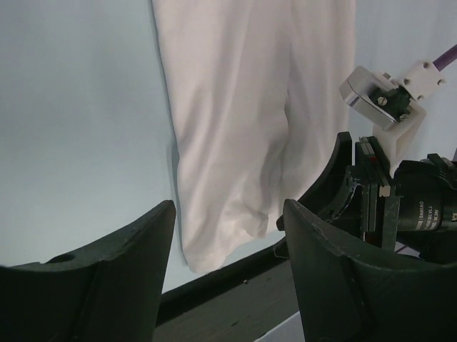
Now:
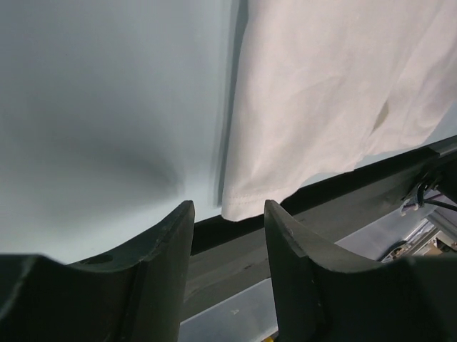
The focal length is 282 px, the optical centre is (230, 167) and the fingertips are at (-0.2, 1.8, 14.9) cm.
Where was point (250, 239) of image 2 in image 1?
[227, 298]
